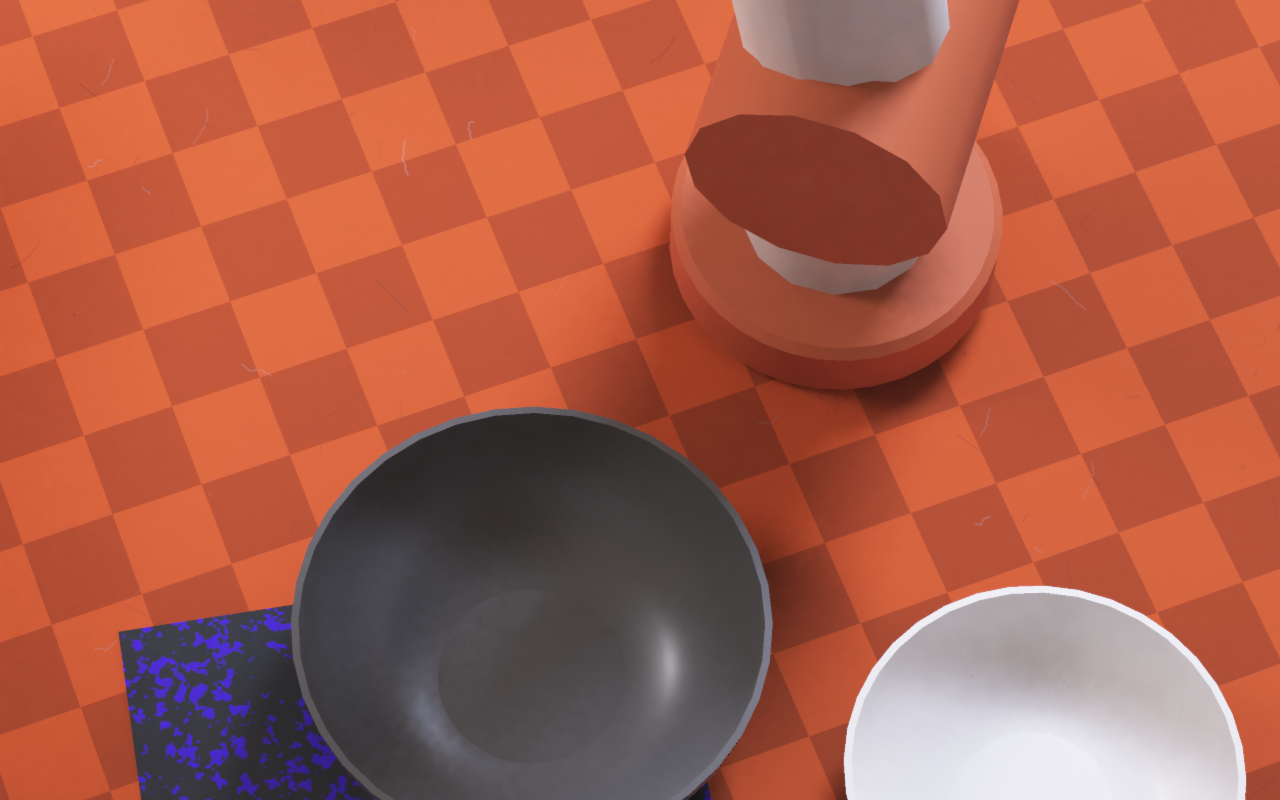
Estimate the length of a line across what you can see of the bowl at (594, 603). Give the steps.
Physical size ≈ 19.2 cm
Endpoints: (293, 603), (769, 603)
Size in the image = 769 − 293 = 476 px
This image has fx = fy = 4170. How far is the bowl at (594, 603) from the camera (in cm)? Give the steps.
Depth = focal length × physical size ÷ size in the image = 4170 × 19.2 ÷ 476 = 168.2 cm
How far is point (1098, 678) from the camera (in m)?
1.724
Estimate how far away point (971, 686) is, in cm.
172.4
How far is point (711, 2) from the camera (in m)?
1.884
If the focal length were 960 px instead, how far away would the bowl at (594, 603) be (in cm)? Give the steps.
Depth = focal length × physical size ÷ size in the image = 960 × 19.2 ÷ 476 = 38.7 cm
